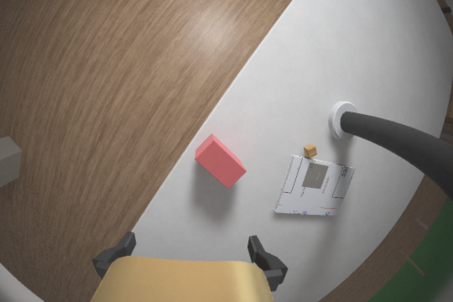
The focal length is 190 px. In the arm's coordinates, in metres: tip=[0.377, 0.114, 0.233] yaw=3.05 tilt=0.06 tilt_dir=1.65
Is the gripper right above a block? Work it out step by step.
Block: pixel (219, 161)
Spot straight below the gripper: (197, 156)
Error right in the image ≈ 0.037 m
Error up in the image ≈ 0.012 m (measured in the arm's xy plane; from this camera angle, the point appears below the landing spot)
Image right, in the arm's axes = (cos(yaw), sin(yaw)) = (cos(3.05), sin(3.05)) = (-0.996, 0.091)
Image up, in the arm's axes = (-sin(yaw), cos(yaw)) = (-0.091, -0.996)
Move = error right × image right + error up × image up = 0.037 × (-0.996, 0.091) + 0.012 × (-0.091, -0.996) = (-0.038, -0.009) m
Target = tip + move = (0.377, 0.114) + (-0.038, -0.009) = (0.339, 0.105) m
Length of the move = √((-0.038)² + (-0.009)²) = 0.039 m
Lined up (within 0.02 m)? 0.039 ≥ 0.02, so no
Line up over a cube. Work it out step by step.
Cube: pixel (310, 151)
Spot straight below the gripper: (197, 156)
Error right in the image ≈ 0.236 m
Error up in the image ≈ 0.019 m
Image right, in the arm's axes = (cos(yaw), sin(yaw)) = (cos(3.05), sin(3.05)) = (-0.996, 0.091)
Image up, in the arm's axes = (-sin(yaw), cos(yaw)) = (-0.091, -0.996)
Move = error right × image right + error up × image up = 0.236 × (-0.996, 0.091) + 0.019 × (-0.091, -0.996) = (-0.237, 0.003) m
Target = tip + move = (0.377, 0.114) + (-0.237, 0.003) = (0.140, 0.117) m
Length of the move = √((-0.237)² + 0.003²) = 0.237 m
Lined up to begin with (within 0.02 m)? 0.237 ≥ 0.02, so no
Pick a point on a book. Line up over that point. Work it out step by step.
Book: pixel (313, 187)
Spot straight below the gripper: (197, 156)
Error right in the image ≈ 0.267 m
Error up in the image ≈ -0.070 m
Image right, in the arm's axes = (cos(yaw), sin(yaw)) = (cos(3.05), sin(3.05)) = (-0.996, 0.091)
Image up, in the arm's axes = (-sin(yaw), cos(yaw)) = (-0.091, -0.996)
Move = error right × image right + error up × image up = 0.267 × (-0.996, 0.091) + (-0.070) × (-0.091, -0.996) = (-0.260, 0.094) m
Target = tip + move = (0.377, 0.114) + (-0.260, 0.094) = (0.117, 0.208) m
Length of the move = √((-0.260)² + 0.094²) = 0.276 m
Lined up to begin with (within 0.02 m)? 0.276 ≥ 0.02, so no
